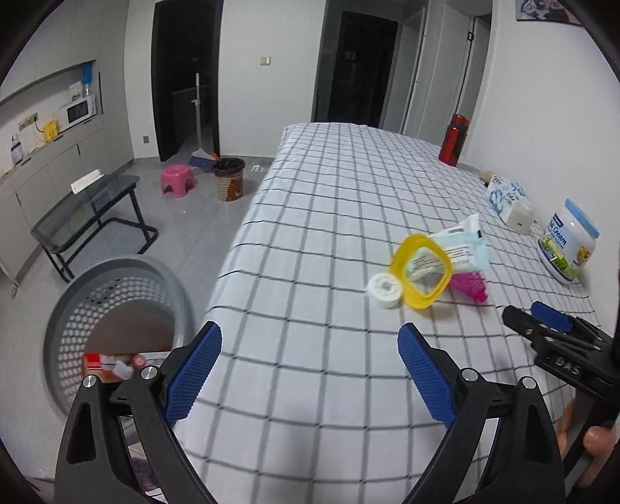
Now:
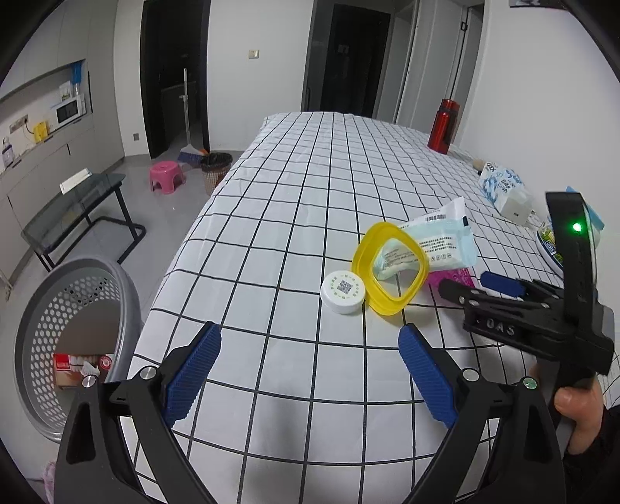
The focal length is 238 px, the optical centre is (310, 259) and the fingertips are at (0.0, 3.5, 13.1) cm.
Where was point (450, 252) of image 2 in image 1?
[467, 258]
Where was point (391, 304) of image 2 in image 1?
[421, 300]
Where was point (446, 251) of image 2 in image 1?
[465, 257]
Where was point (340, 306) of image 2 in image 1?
[383, 301]
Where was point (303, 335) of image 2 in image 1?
[355, 325]
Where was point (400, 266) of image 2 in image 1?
[428, 269]
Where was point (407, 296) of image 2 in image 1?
[434, 294]
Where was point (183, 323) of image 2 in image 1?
[249, 319]
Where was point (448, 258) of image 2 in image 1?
[466, 263]
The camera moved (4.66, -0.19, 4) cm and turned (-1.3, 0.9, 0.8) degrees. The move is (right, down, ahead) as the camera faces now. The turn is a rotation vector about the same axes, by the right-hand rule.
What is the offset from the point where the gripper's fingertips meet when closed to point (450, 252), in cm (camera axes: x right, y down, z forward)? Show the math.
In image 1: (467, 258)
Lens distortion: too large to triangulate
Estimated depth ≈ 17.2 cm
Right of the camera ≈ 11.5 cm
Down from the camera ≈ -0.5 cm
Offset = (right, down, depth) - fingertips = (11.5, -0.5, 17.2) - (0.0, 3.5, 13.1) = (11.5, -4.0, 4.1) cm
Between the fingers? no
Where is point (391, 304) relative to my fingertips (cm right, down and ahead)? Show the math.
In image 1: (421, 300)
Lens distortion: too large to triangulate
Estimated depth ≈ 19.4 cm
Right of the camera ≈ 7.0 cm
Down from the camera ≈ 3.9 cm
Offset = (right, down, depth) - fingertips = (7.0, 3.9, 19.4) - (0.0, 3.5, 13.1) = (7.0, 0.4, 6.3) cm
Between the fingers? no
